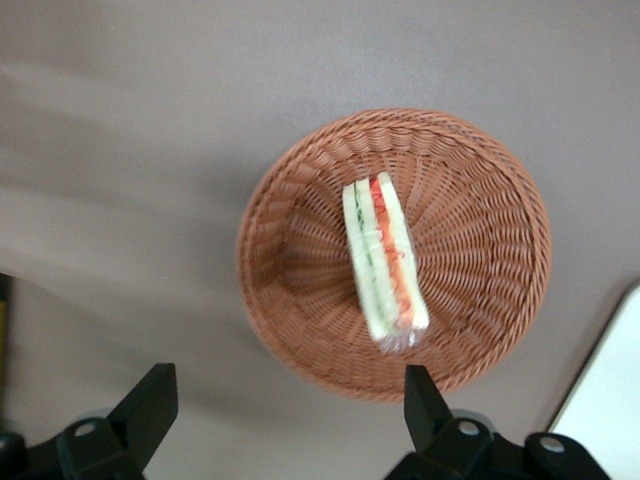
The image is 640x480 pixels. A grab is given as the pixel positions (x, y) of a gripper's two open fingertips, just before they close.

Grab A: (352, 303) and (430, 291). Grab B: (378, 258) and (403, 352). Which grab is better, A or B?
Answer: A

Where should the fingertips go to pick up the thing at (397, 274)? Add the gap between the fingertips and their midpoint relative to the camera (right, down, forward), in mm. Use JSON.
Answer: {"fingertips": [[348, 298], [429, 279]], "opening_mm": 67, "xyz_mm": [54, 36, 319]}

